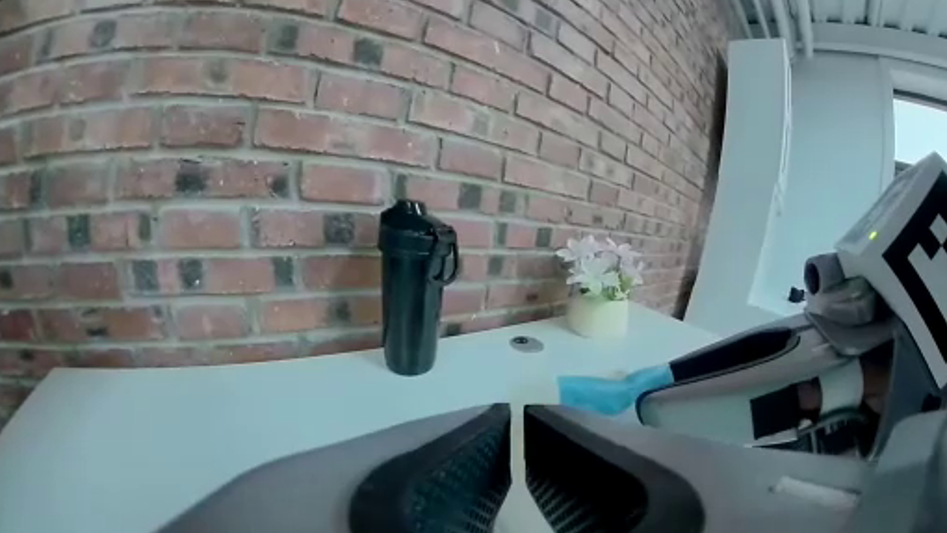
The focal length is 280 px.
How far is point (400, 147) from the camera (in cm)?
34.2
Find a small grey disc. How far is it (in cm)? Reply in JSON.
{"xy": [526, 344], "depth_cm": 46.1}
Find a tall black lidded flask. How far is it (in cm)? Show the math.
Location: (411, 288)
Edges: (382, 288), (445, 287)
Size in pixels = √((445 - 382)² + (288 - 287)²) = 63 px
Real size ≈ 7.3 cm
Depth = focal length × real size / size in pixels = 280 × 7.3 / 63 = 32.4 cm
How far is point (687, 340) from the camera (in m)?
0.557
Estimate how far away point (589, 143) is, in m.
0.555
